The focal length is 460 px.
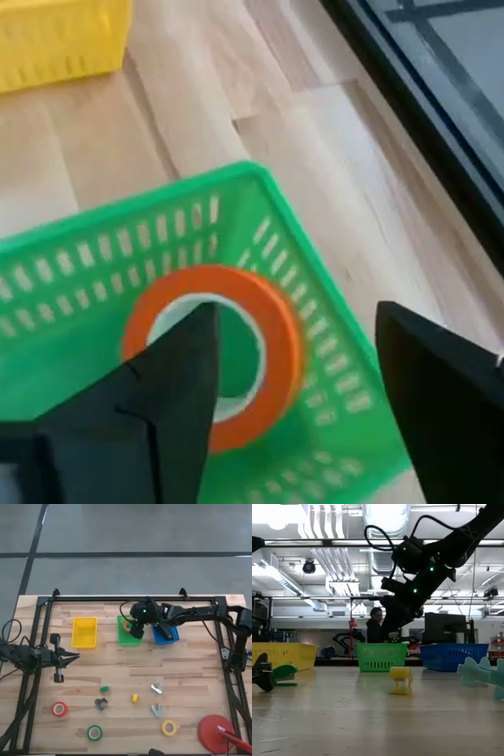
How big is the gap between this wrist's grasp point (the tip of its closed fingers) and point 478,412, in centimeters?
4.5

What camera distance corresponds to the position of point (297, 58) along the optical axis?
0.898 ft

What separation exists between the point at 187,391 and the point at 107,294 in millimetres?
117

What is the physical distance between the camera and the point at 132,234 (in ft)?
0.534

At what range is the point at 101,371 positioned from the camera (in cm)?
18.0

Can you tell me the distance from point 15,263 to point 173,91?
0.141 m

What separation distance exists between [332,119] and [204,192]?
0.123m

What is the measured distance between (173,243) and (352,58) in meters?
0.181

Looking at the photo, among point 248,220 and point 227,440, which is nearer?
point 227,440

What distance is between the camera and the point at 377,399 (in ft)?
0.474

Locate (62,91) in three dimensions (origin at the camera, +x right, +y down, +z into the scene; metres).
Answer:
(-0.098, -0.083, 0.237)

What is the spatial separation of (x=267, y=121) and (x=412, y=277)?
112 mm

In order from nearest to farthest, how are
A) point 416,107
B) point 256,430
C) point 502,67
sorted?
1. point 256,430
2. point 416,107
3. point 502,67

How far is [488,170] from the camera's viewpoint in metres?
0.237

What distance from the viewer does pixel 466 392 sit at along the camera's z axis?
72 mm

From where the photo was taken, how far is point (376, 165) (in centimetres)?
24.7

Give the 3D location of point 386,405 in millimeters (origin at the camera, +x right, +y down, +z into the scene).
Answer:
(42, 48, 142)

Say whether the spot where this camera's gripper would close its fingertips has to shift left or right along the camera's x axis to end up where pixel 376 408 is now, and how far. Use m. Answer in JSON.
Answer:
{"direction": "right", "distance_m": 0.026}

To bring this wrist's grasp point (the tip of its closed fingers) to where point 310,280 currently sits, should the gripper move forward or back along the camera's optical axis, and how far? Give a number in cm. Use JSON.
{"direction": "forward", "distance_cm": 4.9}

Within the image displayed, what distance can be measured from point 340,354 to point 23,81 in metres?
0.199

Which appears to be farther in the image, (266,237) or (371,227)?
(371,227)

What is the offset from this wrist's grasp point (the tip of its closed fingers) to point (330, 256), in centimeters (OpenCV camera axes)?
(2.5, -1.6, 11.0)

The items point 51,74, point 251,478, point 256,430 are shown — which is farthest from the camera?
point 51,74

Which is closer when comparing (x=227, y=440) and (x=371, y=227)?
(x=227, y=440)

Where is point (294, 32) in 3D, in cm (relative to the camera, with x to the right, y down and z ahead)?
(2.7, -13.7, 28.3)

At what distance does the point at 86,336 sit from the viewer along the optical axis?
0.184 m

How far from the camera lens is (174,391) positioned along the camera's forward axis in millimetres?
68
